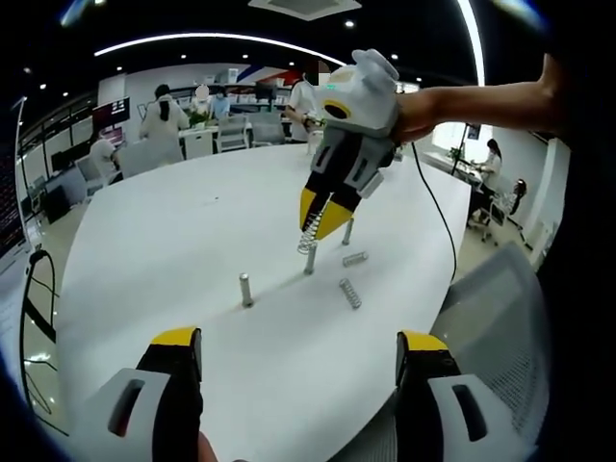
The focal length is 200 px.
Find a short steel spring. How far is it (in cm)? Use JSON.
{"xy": [309, 238], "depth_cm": 22.9}
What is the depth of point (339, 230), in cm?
45.4
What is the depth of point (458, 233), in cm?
51.7
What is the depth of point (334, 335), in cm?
24.4
